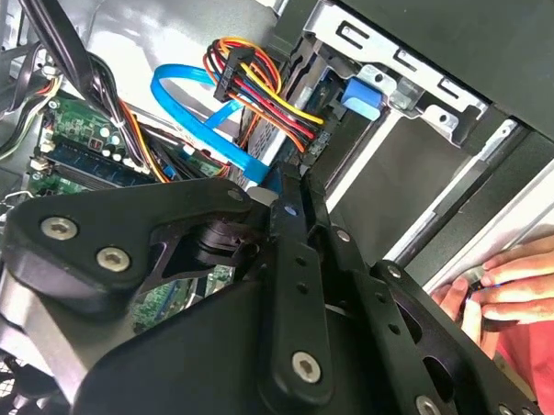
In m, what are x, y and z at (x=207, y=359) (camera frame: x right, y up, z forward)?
(-0.012, -0.027, 0.063)

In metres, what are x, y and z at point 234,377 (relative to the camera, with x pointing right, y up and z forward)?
(-0.007, -0.029, 0.062)

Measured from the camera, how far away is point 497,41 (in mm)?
132

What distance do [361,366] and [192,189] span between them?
0.061 meters

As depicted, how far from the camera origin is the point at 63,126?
296mm

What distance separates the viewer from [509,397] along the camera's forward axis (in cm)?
8.3

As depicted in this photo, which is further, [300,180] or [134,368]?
[300,180]

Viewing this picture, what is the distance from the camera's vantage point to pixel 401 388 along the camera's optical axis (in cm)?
6.7

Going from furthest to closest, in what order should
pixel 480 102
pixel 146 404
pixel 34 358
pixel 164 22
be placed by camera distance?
pixel 164 22
pixel 480 102
pixel 34 358
pixel 146 404

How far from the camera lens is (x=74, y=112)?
29.1 cm

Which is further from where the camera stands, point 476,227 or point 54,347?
point 476,227

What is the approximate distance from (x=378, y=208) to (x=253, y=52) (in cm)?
14.2

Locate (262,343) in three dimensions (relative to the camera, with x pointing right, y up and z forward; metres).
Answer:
(-0.003, -0.026, 0.068)

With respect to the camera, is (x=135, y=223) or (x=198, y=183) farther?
(x=198, y=183)

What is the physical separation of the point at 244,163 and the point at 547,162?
0.131 meters

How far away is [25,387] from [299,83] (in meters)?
0.342

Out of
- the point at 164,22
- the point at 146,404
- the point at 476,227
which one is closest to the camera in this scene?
the point at 146,404

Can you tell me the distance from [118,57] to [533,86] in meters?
0.278

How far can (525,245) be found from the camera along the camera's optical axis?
16.24 inches

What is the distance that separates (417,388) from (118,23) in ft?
1.008

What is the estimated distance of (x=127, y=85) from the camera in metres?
0.298

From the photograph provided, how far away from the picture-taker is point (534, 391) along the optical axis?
66.3 cm

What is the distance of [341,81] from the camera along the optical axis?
0.522ft
